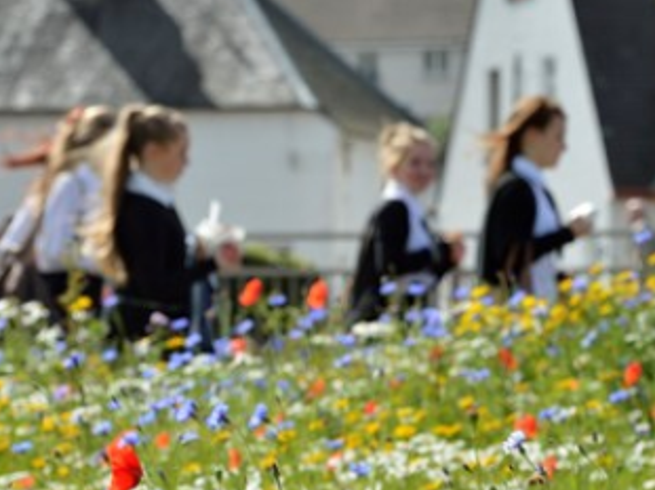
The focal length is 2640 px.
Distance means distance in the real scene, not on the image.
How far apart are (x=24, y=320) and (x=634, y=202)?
9.64ft

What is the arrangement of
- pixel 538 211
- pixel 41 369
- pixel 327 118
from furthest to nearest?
1. pixel 327 118
2. pixel 538 211
3. pixel 41 369

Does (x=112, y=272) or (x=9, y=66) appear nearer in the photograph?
(x=112, y=272)

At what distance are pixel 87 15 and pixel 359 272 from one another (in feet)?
127

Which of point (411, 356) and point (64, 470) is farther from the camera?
point (411, 356)

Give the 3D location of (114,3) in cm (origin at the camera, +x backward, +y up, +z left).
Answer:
(-4890, 447, 392)

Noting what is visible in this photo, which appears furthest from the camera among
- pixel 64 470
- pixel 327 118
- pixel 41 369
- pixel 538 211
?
pixel 327 118

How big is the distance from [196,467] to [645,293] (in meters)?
3.76

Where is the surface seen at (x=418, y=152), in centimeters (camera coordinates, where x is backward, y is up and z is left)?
(-1034, 36, -35)

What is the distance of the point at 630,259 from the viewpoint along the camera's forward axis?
25.2 m

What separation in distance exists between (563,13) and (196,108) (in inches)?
307

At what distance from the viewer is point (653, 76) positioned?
41.1 metres

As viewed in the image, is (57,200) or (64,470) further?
(57,200)

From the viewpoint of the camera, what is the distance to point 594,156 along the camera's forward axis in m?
40.6

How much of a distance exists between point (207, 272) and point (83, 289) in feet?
1.87

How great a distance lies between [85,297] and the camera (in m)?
9.53

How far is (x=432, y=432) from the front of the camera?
7882mm

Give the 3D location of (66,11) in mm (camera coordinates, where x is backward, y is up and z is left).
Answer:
(-48834, 4305, 4811)

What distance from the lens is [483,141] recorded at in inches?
410

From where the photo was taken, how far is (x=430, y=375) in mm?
8670

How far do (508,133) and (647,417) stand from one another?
6.96 feet

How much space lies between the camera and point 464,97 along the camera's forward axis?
166 feet

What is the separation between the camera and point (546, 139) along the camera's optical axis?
33.0 ft
